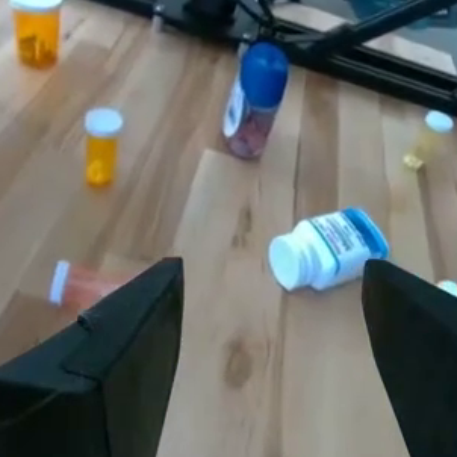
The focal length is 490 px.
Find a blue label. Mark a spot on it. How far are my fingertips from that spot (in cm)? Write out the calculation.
Where the fingertips would meet: at (283, 283), depth: about 11.0 cm
Blue label: at (326, 248), depth: about 36.3 cm
Forward = object depth - fingertip depth = 36.3 - 11.0 = 25.3 cm
Right of the fingertips: about 5.5 cm
Down from the fingertips: about 1.9 cm
Distance = sqrt(forward^2 + right^2 + down^2) = sqrt(25.3^2 + 5.5^2 + 1.9^2) = 26.0 cm
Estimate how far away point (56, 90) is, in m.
0.467
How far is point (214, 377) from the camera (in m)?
0.315
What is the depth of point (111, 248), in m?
0.361
